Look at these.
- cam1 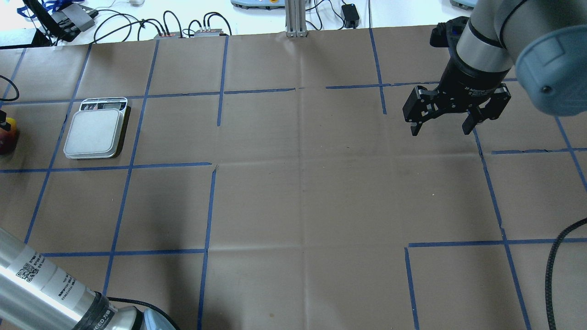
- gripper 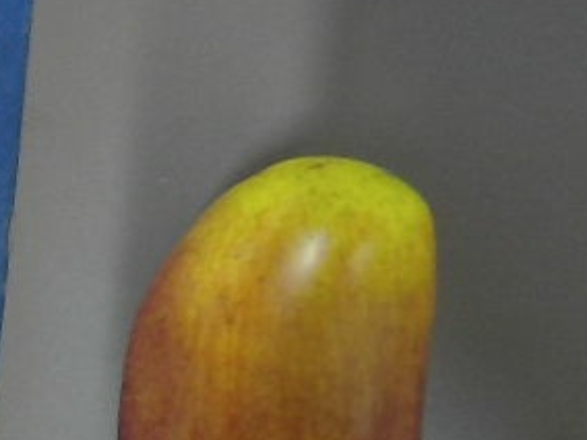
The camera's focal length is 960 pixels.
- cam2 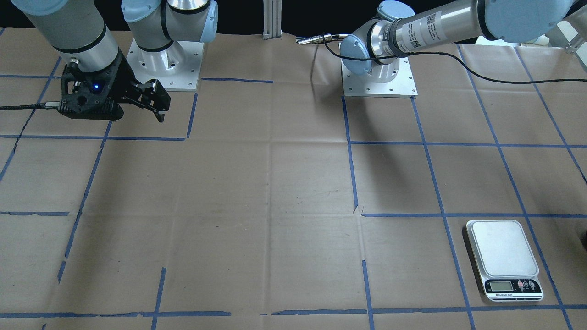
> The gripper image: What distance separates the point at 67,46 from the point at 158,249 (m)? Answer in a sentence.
Taking depth into account, the point at 67,46 and the point at 158,249 are 0.049 metres apart.
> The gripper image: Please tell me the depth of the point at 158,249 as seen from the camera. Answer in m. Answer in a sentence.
In camera coordinates, the point at 158,249 has a depth of 0.219 metres.
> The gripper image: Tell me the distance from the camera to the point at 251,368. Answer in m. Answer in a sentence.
From the look of it, the point at 251,368 is 0.170 metres from the camera.
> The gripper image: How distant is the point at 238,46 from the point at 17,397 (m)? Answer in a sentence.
Taking depth into account, the point at 17,397 and the point at 238,46 are 0.095 metres apart.
